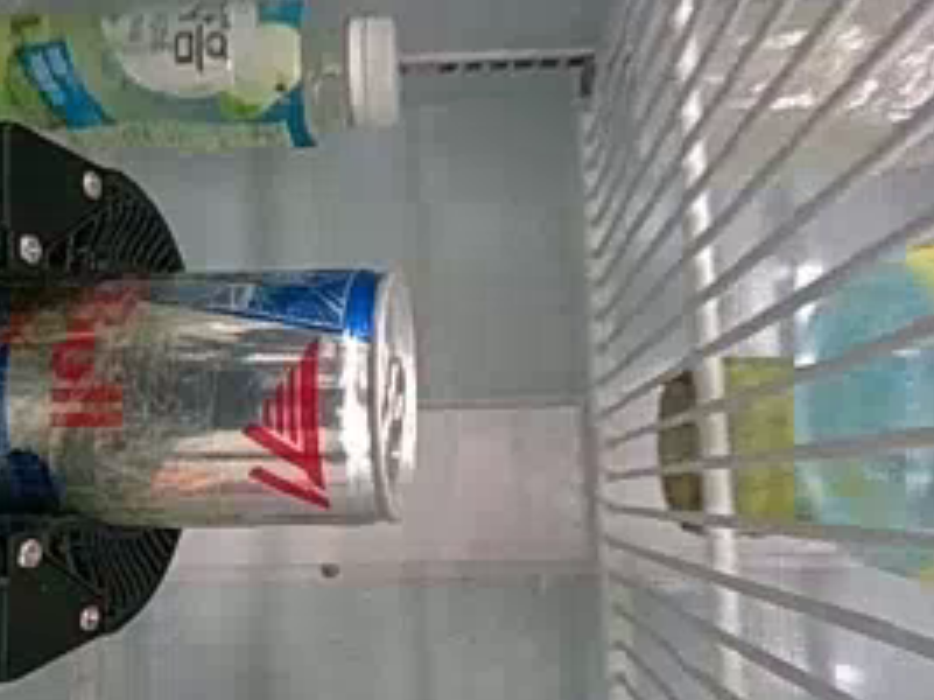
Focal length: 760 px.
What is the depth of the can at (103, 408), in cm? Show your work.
Real size ≈ 4.5 cm
Edges: (103, 281), (103, 519)
Size in the image = 519 − 281 = 238 px
Depth = focal length × real size / size in the image = 760 × 4.5 / 238 = 14.4 cm
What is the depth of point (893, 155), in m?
0.133
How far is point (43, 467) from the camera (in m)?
0.137
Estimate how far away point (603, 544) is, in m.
0.392
